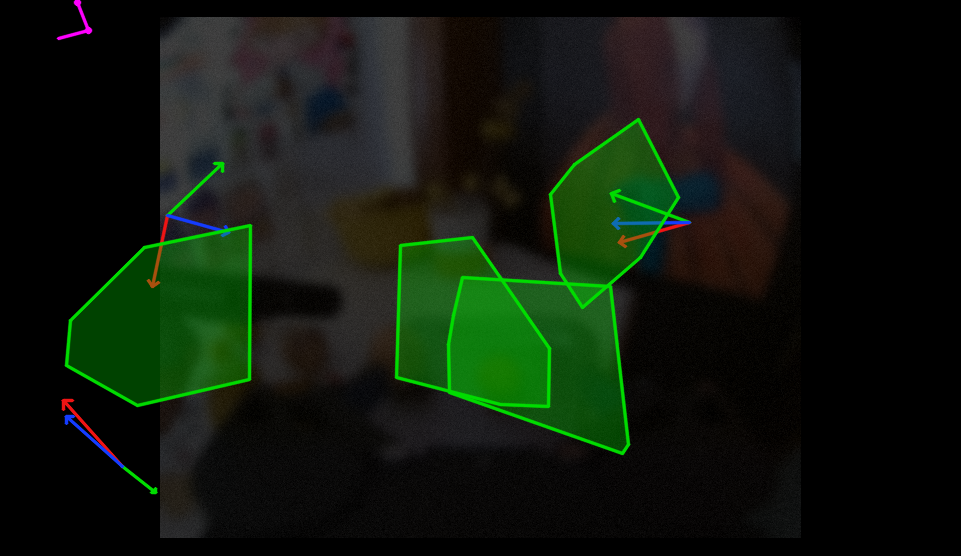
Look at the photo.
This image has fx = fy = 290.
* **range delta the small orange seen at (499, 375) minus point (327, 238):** -267 mm
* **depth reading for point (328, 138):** 417 mm
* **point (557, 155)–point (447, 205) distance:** 368 mm
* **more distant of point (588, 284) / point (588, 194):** Point (588, 194)
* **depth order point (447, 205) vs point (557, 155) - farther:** Point (557, 155)
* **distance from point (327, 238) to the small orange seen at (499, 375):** 424 mm
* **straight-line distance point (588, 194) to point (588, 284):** 303 mm
